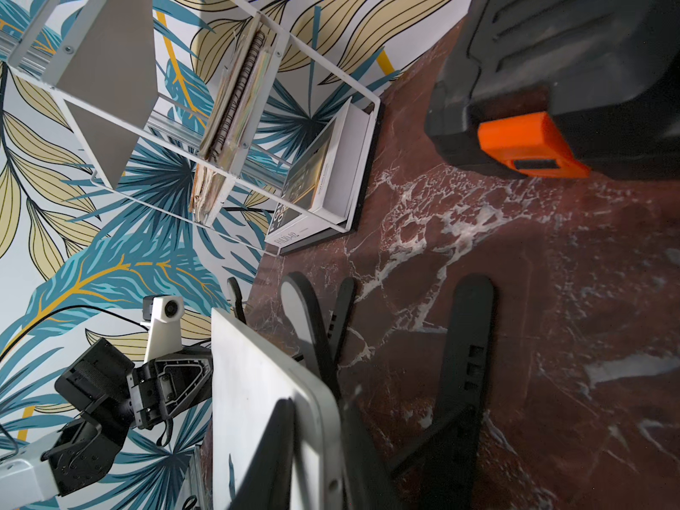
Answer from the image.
What planar nudge makes the fingers point straight at the black tool case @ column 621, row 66? Answer: 10.8 cm to the right, then 9.7 cm up
how much further does the gripper need to advance to be level with the black tool case Answer: 5.7 cm
